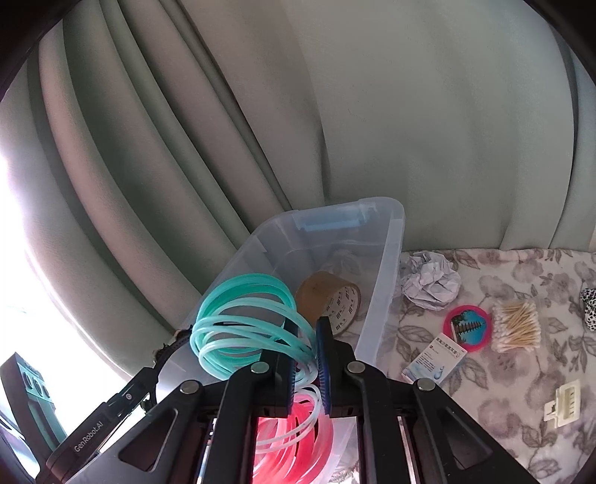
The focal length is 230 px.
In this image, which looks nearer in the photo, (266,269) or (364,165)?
(364,165)

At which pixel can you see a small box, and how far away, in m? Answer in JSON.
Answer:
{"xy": [434, 359], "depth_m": 0.210}

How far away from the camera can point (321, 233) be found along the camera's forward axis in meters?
0.315

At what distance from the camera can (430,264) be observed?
0.878 ft

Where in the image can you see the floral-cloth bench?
(503, 380)

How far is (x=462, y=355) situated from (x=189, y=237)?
361 mm

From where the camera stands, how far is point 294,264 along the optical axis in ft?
1.183

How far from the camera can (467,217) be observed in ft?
0.889

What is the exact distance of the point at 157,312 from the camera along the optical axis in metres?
0.218

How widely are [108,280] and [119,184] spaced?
11.5cm

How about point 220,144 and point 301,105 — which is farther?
point 220,144

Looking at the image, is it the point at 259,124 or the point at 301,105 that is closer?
the point at 301,105

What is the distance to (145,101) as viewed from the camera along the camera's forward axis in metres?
0.190

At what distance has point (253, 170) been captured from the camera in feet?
1.086

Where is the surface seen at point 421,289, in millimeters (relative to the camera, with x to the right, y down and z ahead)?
(164, 38, 279)

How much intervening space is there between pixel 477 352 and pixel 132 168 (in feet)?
1.553

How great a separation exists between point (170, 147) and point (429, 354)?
0.414 metres

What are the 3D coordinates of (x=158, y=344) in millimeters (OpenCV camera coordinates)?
(-159, 91, 205)

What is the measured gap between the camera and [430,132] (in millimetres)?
208
